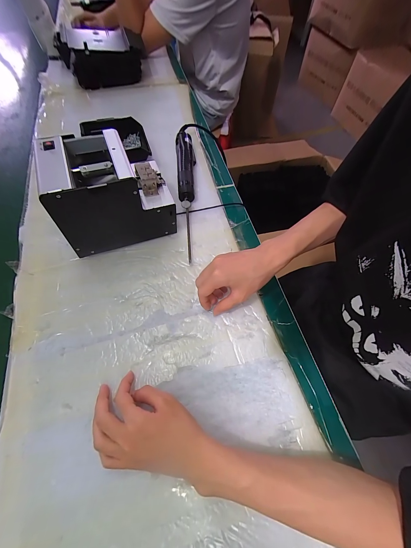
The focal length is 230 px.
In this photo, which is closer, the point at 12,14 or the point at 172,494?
the point at 172,494

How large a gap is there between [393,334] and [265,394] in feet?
0.568

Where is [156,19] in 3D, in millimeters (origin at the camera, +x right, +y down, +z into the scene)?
(-152, -796, 733)

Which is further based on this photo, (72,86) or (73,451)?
(72,86)

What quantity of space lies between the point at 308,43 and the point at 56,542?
3.065 metres

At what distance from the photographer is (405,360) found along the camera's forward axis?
0.239m

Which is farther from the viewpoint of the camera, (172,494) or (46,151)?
(46,151)

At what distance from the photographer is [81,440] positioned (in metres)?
0.289

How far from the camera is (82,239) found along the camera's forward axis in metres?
0.377

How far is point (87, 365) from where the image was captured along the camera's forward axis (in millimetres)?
334

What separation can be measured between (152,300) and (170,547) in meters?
0.286

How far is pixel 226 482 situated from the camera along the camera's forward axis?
0.237m

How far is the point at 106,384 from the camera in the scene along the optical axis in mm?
320

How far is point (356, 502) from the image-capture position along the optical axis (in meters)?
0.230

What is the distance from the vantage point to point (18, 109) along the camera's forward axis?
0.695 m

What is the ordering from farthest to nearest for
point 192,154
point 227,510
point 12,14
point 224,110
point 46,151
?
point 224,110
point 12,14
point 192,154
point 46,151
point 227,510

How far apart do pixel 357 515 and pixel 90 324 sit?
0.383m

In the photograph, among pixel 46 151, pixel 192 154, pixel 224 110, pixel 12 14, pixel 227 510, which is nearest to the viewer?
pixel 227 510

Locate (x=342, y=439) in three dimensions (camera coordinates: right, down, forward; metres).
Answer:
(0.180, 0.217, 0.307)

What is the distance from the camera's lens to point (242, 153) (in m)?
1.192

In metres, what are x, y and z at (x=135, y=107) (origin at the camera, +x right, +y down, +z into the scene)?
(-0.191, -0.454, 0.640)

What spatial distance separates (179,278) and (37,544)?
346 mm

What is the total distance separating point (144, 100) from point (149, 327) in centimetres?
66.7
